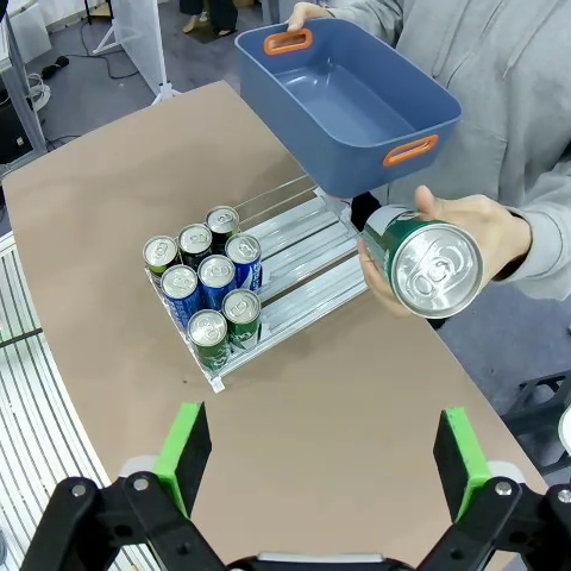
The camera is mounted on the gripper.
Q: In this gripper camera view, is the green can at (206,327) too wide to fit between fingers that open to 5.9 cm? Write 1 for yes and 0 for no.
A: 0
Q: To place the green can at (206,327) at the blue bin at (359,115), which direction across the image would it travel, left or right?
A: Right.
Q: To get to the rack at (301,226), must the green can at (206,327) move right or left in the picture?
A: Right.
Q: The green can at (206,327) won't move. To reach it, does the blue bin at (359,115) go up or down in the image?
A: Down.
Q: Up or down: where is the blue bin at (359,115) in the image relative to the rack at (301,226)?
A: Up.
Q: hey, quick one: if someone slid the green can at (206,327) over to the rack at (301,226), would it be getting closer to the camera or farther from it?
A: Farther.
